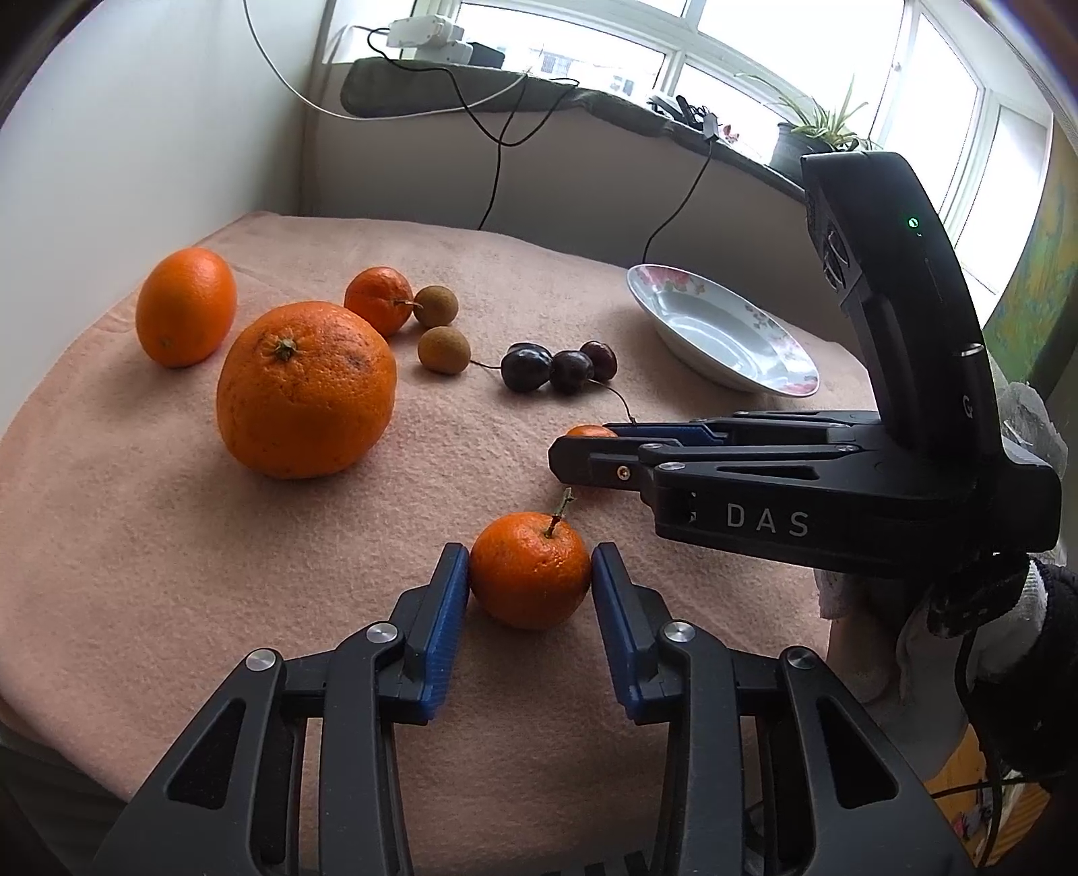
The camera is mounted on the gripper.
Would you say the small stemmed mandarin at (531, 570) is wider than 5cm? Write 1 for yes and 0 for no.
0
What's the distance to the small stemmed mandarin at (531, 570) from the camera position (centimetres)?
That's 10.7cm.
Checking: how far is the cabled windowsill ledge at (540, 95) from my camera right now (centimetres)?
It's about 36.8cm away.
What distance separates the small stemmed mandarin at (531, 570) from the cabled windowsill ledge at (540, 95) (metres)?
Looks like 0.530m.
